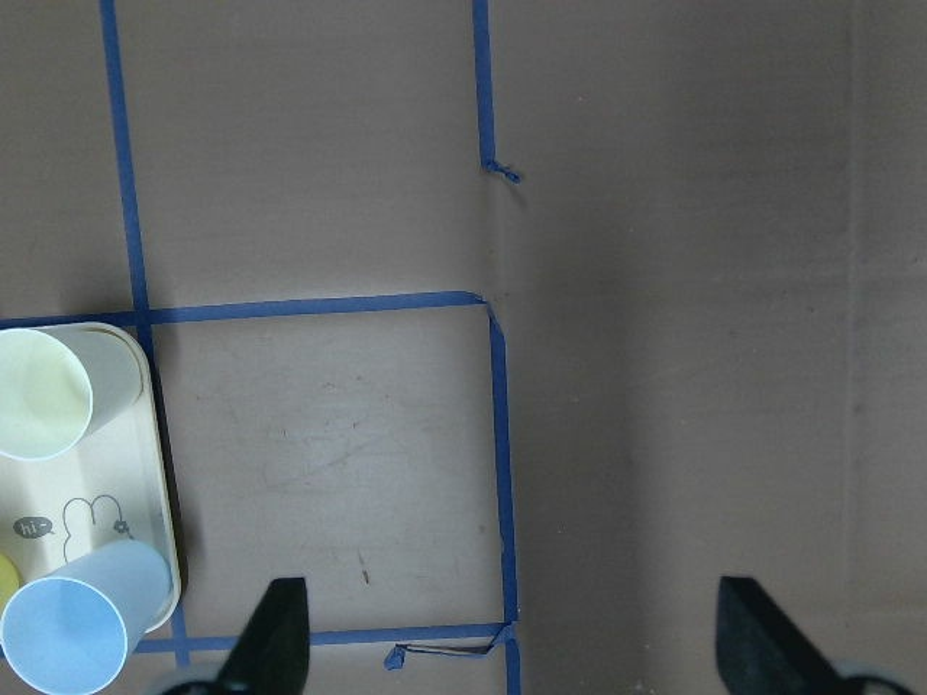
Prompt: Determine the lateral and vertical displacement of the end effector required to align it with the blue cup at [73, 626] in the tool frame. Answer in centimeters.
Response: 27.1 left, 15.2 down

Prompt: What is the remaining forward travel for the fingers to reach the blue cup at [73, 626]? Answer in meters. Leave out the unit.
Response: 0.264

